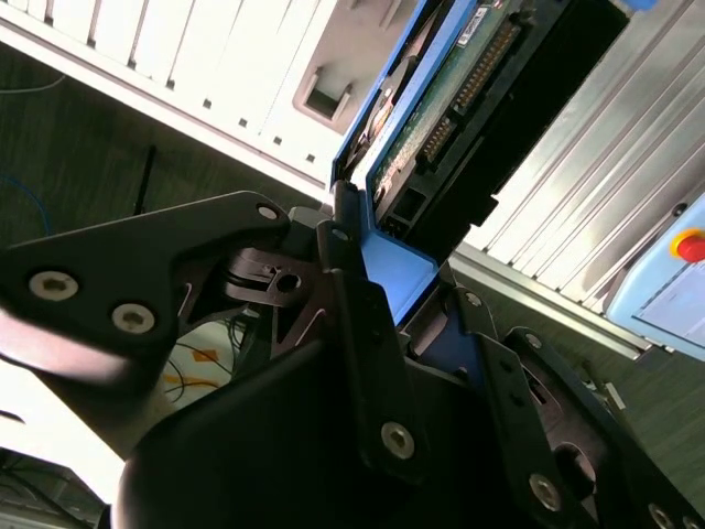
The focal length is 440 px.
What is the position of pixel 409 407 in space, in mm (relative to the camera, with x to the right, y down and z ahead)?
(10, 25, 74)

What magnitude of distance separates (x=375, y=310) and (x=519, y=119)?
0.067m

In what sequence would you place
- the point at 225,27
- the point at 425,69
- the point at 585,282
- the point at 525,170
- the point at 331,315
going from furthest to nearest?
the point at 585,282
the point at 525,170
the point at 225,27
the point at 425,69
the point at 331,315

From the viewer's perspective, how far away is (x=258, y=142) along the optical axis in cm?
47.2

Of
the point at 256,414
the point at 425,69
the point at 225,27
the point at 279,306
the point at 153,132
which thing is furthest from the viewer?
the point at 153,132

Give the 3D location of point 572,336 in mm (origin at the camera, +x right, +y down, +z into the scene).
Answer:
(851, 286, 1671)

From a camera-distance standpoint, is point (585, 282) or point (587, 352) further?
point (587, 352)

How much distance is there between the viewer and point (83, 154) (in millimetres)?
1337

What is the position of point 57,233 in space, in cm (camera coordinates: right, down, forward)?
(-100.9, -10.1, 148.2)

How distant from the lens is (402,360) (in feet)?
0.271

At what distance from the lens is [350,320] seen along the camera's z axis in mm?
85

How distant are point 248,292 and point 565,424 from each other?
0.086m

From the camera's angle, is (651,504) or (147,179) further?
(147,179)

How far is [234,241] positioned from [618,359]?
2.013 m

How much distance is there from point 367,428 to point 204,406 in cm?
2.5

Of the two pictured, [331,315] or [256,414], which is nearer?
[256,414]

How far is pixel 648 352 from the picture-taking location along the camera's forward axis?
1.998 feet

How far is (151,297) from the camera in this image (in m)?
0.072

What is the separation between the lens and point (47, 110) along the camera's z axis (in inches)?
50.03

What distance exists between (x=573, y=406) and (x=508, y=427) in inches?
1.46

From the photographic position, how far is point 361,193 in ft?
0.516

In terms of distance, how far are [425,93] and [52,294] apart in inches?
4.94

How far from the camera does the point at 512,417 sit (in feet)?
0.276
